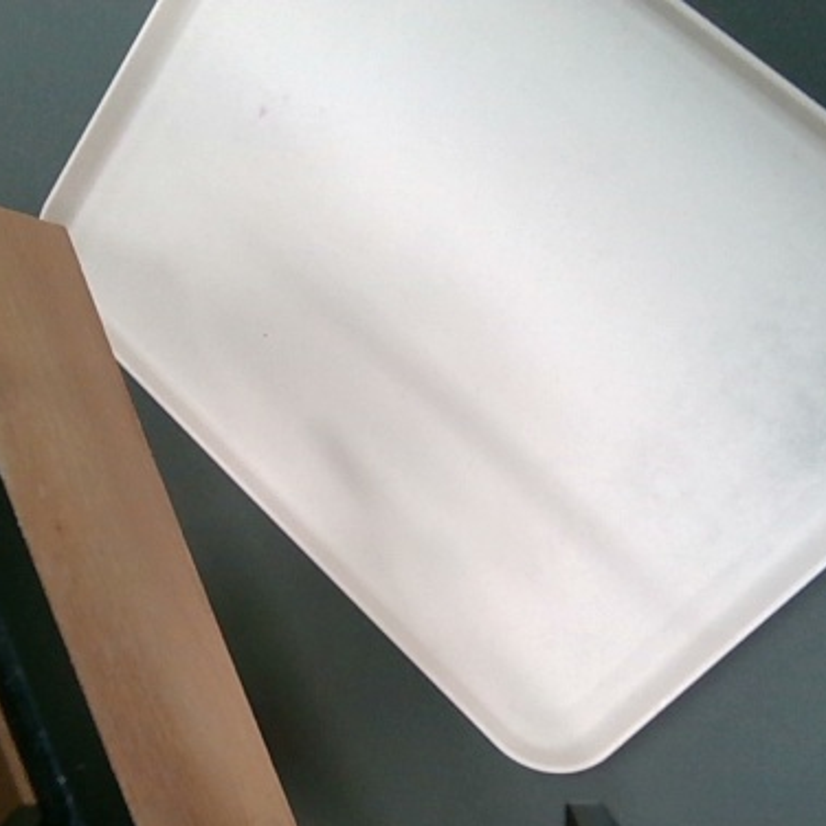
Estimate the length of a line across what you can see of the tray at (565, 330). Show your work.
Real size ≈ 27.2 cm
Opposite edges: (271, 512), (742, 51)
Size in pixels = √((742 − 271)² + (512 − 51)²) = 659 px
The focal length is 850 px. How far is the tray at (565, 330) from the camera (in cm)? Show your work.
Distance = focal length × real size ÷ size in pixels = 850 × 27.2 ÷ 659 = 35.1 cm
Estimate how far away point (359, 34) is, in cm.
36.6
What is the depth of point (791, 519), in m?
0.331
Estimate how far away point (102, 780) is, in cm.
14.1
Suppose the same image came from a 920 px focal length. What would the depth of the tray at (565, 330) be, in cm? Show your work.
Distance = focal length × real size ÷ size in pixels = 920 × 27.2 ÷ 659 = 38.0 cm
